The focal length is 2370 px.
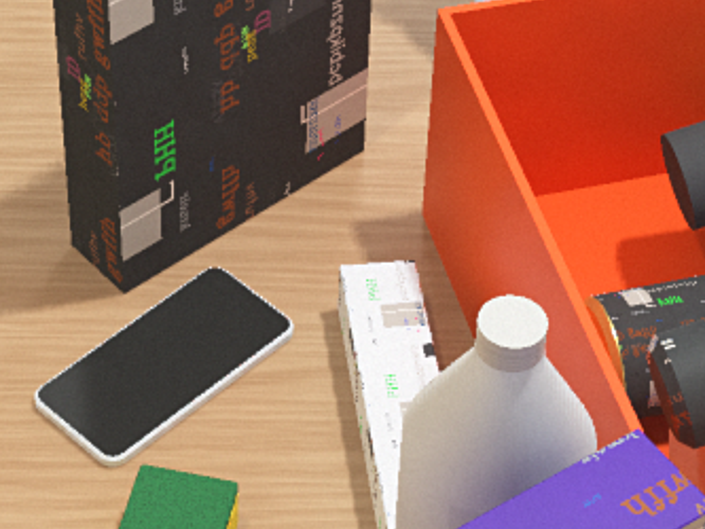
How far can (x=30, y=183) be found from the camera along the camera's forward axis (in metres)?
1.504

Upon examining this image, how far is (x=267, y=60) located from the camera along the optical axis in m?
1.401

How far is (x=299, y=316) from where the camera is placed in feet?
4.706

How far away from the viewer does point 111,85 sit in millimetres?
1316

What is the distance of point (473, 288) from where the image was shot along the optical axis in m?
1.407

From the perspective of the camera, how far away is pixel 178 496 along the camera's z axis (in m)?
1.296

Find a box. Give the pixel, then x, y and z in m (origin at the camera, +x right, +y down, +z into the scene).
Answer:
[214,1], at (-0.078, -0.149, 1.333)

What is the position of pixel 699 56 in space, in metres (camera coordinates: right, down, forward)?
(0.212, -0.127, 1.453)

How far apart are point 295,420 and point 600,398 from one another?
23.8cm

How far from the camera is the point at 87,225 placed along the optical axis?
1.433 m

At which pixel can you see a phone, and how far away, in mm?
(164,367), 1393 mm

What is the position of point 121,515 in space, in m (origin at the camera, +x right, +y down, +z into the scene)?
(-0.129, 0.140, 1.329)

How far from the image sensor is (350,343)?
4.553 ft
